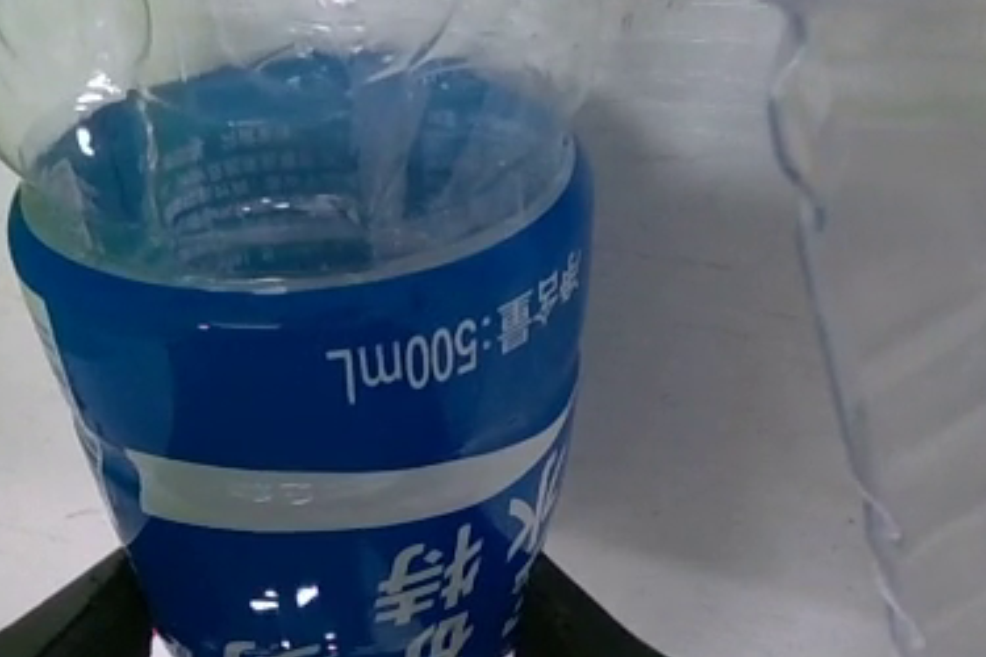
- Which way is the blue-labelled bottle at (269, 256) from the fingertips, left or right, and how far? Use millimetres. Roughly is fine.
- Left 5mm.
